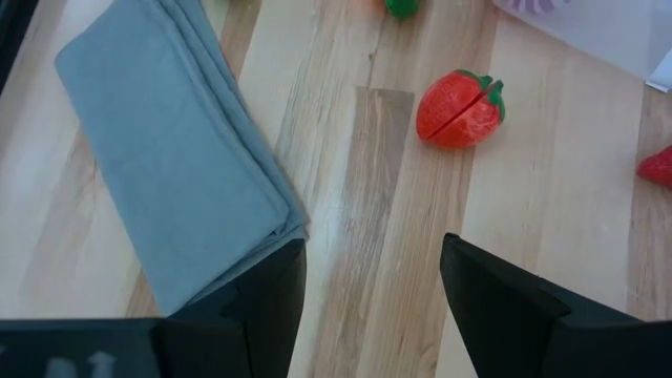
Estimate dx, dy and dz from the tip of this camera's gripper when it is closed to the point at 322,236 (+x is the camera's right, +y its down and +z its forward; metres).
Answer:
(-0.021, 0.009, 0.111)

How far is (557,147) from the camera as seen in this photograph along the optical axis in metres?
0.203

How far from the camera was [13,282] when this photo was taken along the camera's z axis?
0.853 feet

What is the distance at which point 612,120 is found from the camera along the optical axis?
0.200m

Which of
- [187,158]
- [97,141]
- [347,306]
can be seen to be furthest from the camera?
[97,141]

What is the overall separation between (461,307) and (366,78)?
0.602 feet

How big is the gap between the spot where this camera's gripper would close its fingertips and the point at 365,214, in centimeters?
10.9

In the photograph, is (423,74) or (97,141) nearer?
(423,74)

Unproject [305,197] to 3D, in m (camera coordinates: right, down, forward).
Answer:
(-0.023, 0.003, 0.228)

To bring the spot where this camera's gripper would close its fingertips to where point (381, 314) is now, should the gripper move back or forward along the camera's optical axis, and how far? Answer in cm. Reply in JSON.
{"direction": "forward", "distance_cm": 9.5}

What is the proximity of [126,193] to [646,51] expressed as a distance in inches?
13.70

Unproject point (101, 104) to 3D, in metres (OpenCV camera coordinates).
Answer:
(-0.183, -0.068, 0.259)

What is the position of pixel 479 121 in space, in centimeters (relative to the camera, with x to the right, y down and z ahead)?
(7.4, -3.8, 18.0)

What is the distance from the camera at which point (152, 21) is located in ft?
0.855

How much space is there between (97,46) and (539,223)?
0.344 metres

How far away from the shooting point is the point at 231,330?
0.177 feet

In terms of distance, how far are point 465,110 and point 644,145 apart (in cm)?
11.1

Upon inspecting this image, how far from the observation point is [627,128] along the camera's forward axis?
0.198 meters

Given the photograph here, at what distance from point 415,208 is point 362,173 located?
0.041 metres

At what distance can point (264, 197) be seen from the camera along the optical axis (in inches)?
8.38

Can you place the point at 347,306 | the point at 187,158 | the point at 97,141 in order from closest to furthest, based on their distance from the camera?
1. the point at 347,306
2. the point at 187,158
3. the point at 97,141

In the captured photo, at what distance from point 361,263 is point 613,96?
183mm

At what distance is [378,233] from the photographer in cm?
21.4

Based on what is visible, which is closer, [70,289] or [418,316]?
[418,316]

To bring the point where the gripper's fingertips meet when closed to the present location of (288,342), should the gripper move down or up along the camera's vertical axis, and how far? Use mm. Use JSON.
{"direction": "down", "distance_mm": 18}

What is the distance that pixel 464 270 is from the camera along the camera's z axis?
0.088 metres
